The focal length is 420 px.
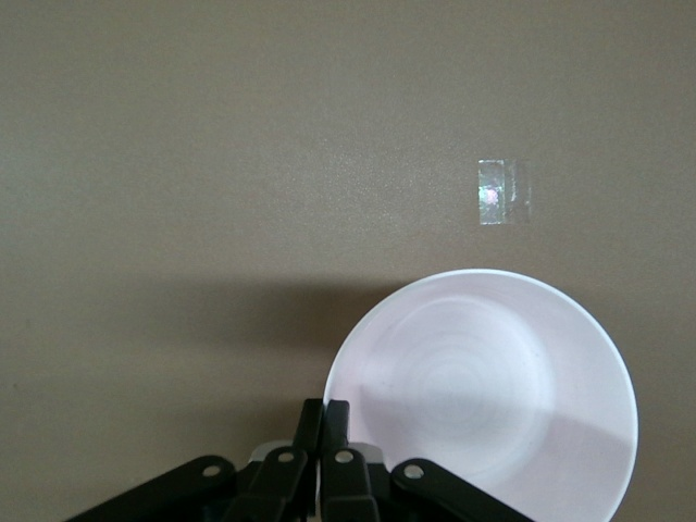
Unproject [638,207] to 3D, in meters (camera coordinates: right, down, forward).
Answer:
(0.131, -0.027, 0.190)

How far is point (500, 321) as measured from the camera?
0.19 metres

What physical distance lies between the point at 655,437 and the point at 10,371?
1.016ft

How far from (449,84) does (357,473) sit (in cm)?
16.5

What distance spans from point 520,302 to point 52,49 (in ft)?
0.79

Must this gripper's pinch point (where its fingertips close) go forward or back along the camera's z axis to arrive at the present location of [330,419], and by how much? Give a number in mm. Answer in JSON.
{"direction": "back", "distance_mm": 21}

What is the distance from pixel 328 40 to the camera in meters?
0.19

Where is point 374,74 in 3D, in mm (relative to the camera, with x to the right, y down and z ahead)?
(11, -87, 192)

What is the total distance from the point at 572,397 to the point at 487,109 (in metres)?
0.13

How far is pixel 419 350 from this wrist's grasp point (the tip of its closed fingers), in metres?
0.06

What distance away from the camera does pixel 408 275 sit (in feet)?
0.64

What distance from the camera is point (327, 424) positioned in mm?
139

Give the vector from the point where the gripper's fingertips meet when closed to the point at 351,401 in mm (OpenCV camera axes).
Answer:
(11, -1, 25)

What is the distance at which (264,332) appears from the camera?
7.85 inches

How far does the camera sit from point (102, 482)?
0.671ft

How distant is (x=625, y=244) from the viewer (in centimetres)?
19.1

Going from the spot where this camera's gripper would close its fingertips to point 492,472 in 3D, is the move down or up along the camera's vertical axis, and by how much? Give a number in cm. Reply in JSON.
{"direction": "down", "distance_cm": 3.0}

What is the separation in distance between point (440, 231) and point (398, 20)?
0.321 feet

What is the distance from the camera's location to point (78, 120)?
198 mm

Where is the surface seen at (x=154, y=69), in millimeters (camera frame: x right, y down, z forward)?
(-92, -92, 195)

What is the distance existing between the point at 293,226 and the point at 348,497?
12.7cm

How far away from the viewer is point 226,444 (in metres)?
0.20
